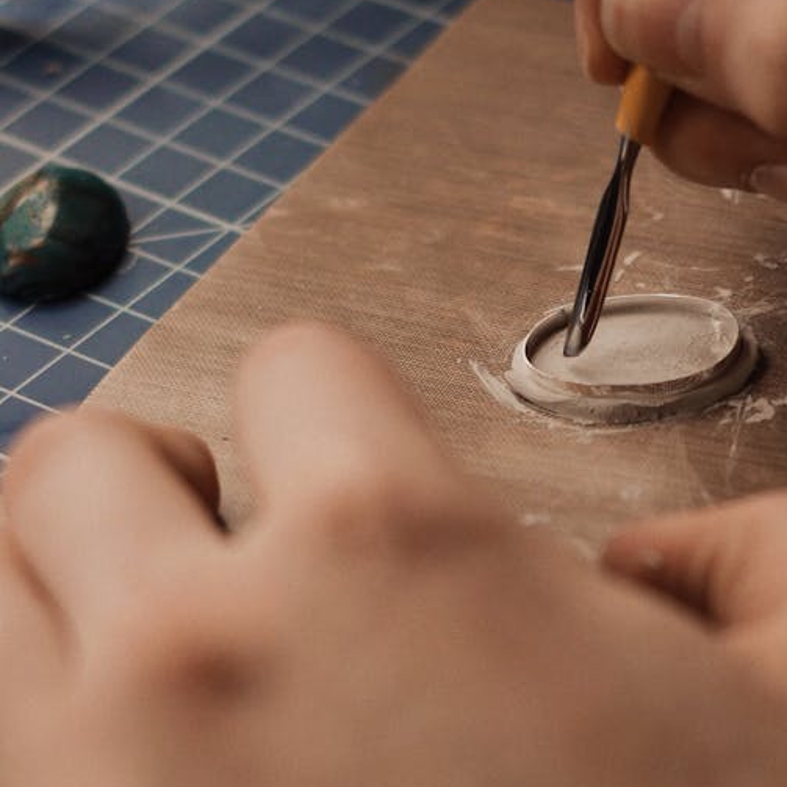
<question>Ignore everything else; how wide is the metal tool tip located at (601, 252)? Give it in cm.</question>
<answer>That'd be about 0.3 centimeters.</answer>
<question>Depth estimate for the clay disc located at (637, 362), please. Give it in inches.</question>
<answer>Somewhere near 12.5 inches.</answer>
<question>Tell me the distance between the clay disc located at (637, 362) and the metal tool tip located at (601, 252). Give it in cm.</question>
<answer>~1.3 centimeters</answer>
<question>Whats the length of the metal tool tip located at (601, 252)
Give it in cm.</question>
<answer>That's around 2.5 centimeters.</answer>
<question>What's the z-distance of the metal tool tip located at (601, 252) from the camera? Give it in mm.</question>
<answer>Close to 319 millimeters.</answer>
